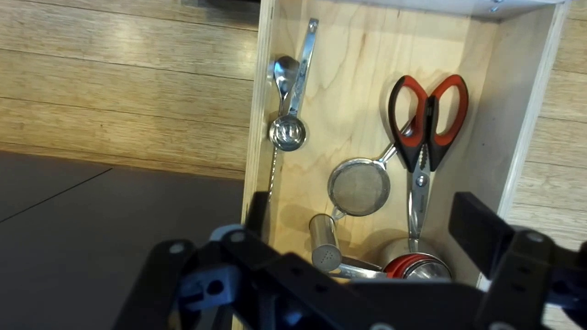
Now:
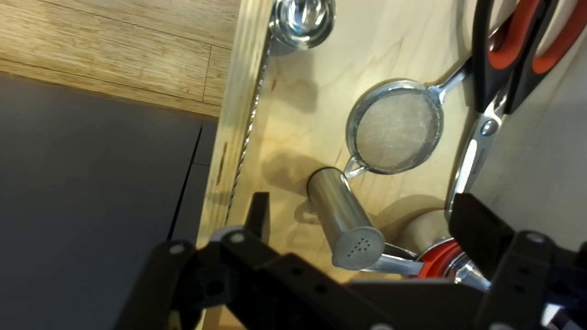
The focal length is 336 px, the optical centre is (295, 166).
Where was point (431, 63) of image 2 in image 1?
[373, 147]
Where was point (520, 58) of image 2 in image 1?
[425, 138]
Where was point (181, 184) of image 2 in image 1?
hidden
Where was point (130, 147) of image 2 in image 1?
[209, 212]
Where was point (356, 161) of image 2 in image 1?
[337, 209]
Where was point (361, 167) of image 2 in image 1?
[342, 213]
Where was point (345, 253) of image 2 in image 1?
[318, 260]
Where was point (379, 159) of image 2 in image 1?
[352, 206]
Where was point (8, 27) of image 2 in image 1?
[131, 135]
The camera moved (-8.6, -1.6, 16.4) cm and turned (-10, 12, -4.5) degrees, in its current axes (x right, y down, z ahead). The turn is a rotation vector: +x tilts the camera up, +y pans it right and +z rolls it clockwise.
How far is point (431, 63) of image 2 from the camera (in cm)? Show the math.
In image 1: (373, 147)
Lens distortion: small
Corrected for the turn = (373, 147) rotated by (10, -12, 4.5) degrees = (306, 92)
Disparity in x = 306 - 431 = -125 px
Pixels from centre = 306 - 295 = 11 px
Depth = (focal length × move right - pixels from centre × move ahead) / disparity = (336 × (-8.6) - 11 × 16.4) / (-125) = (-2889.6 - 180.4) / (-125) = -3070 / (-125) = 24.6 cm
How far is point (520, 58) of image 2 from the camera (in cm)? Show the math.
In image 1: (425, 138)
Lens distortion: small
Corrected for the turn = (425, 138) rotated by (10, -12, 4.5) degrees = (355, 88)
Disparity in x = 355 - 520 = -165 px
Pixels from centre = 355 - 295 = 60 px
Depth = (focal length × move right - pixels from centre × move ahead) / disparity = (336 × (-8.6) - 60 × 16.4) / (-165) = (-2889.6 - 984) / (-165) = -3873.6 / (-165) = 23.5 cm
